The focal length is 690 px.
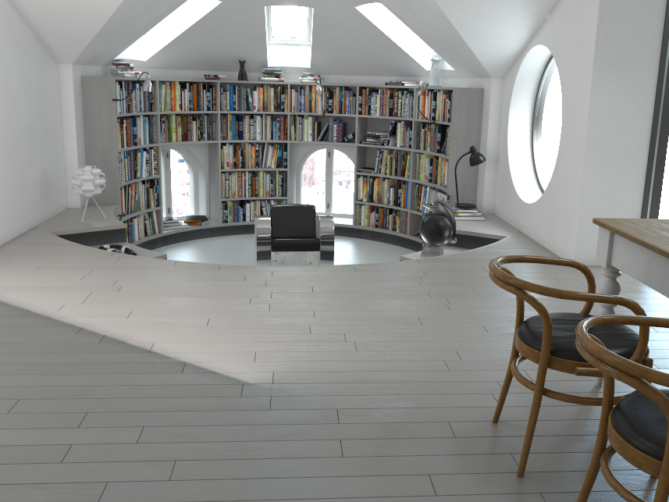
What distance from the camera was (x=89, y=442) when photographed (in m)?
2.69

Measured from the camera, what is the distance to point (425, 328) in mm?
3999

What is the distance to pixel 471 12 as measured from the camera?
5.96m

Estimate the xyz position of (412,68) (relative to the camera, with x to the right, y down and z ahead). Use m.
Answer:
(0.99, -2.31, 8.67)

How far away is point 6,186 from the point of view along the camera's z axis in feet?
19.1

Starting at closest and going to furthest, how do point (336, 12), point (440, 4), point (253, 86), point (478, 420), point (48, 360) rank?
point (478, 420)
point (48, 360)
point (440, 4)
point (336, 12)
point (253, 86)

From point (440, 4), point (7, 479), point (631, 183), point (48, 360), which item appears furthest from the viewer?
point (440, 4)

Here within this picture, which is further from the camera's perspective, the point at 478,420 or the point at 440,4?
the point at 440,4

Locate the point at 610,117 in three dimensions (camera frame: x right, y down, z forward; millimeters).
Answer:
(2118, -1023, 5217)

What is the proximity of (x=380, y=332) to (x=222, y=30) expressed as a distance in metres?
5.67

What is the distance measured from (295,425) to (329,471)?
0.37 metres

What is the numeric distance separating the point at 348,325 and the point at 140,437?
1.55 metres

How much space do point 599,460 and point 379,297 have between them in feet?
8.39

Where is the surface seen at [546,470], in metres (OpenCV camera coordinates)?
(0.78, 0.81, 2.54)

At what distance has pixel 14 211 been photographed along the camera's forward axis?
5.98 metres

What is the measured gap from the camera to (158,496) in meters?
2.35

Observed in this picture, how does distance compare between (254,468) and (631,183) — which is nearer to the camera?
(254,468)

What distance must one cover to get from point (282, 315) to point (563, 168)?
9.45 ft

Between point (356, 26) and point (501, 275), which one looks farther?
point (356, 26)

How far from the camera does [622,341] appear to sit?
2468 millimetres

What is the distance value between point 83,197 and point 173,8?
2.23m

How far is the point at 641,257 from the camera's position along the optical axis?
279cm

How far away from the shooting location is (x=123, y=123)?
25.6 ft
